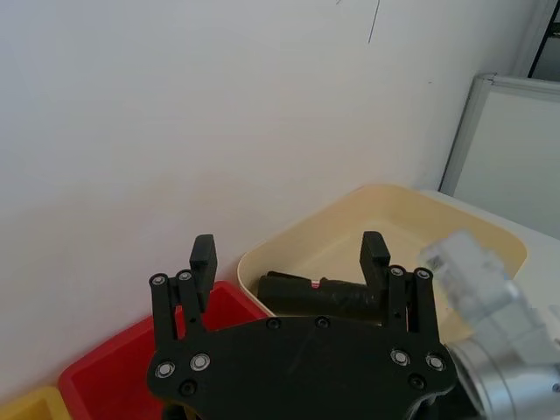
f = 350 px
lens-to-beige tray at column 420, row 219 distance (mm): 553
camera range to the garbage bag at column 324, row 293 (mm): 394
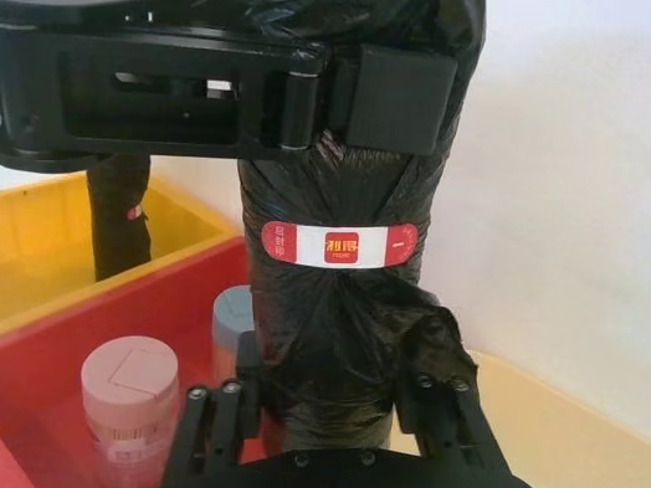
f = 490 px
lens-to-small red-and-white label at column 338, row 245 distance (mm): 121
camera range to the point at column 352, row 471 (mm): 112
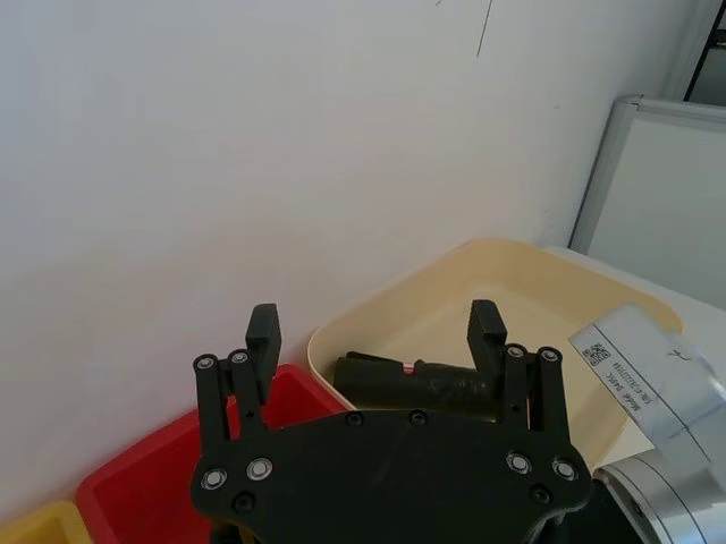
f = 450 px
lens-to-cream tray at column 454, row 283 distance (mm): 561
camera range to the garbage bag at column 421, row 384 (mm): 396
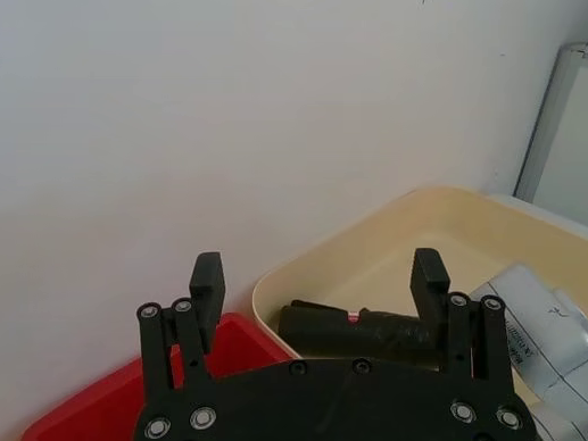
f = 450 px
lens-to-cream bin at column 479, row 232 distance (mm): 557
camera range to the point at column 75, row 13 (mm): 219
